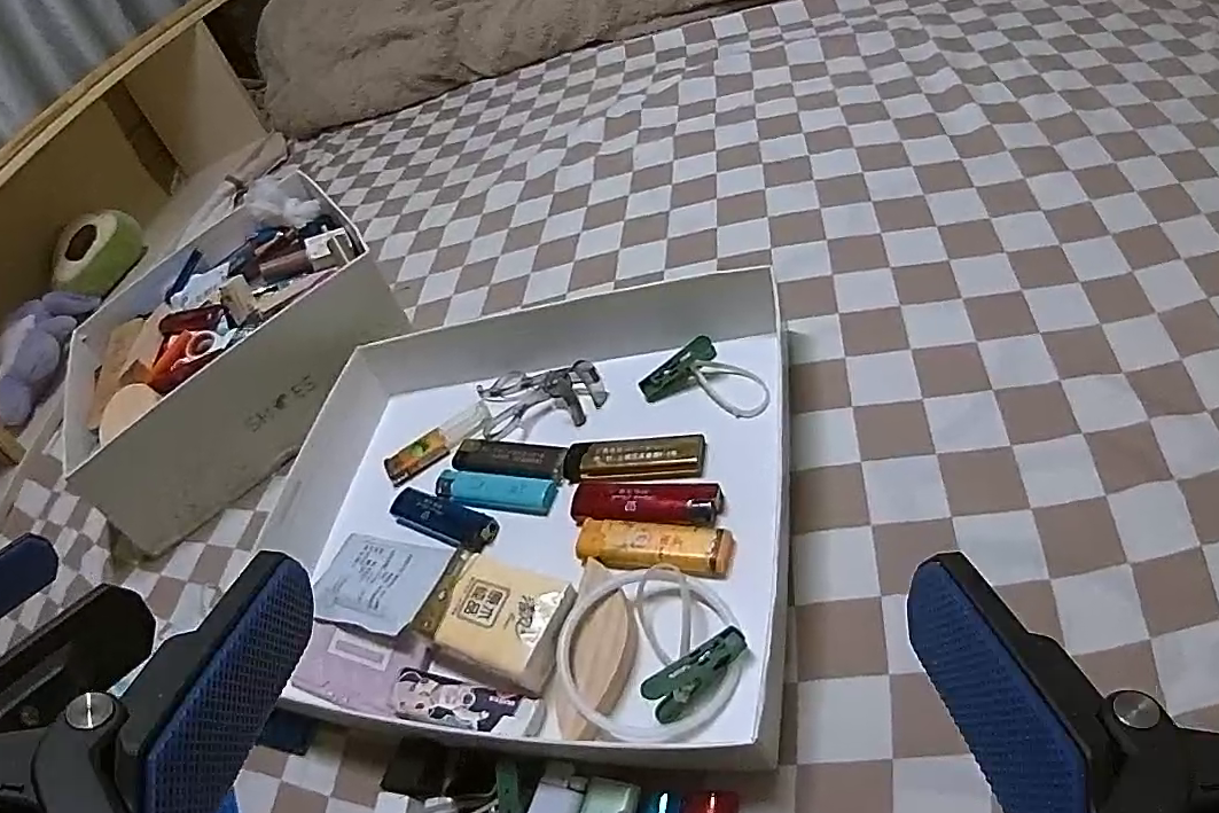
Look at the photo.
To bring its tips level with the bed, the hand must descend 8 inches.
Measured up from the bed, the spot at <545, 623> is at 1 inch.
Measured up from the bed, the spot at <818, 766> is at 0 inches.
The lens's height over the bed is 12 inches.
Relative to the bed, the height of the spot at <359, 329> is 2 inches.
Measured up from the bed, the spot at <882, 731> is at 0 inches.
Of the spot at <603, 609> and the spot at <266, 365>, the spot at <603, 609> is lower.
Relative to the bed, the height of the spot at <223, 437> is 2 inches.
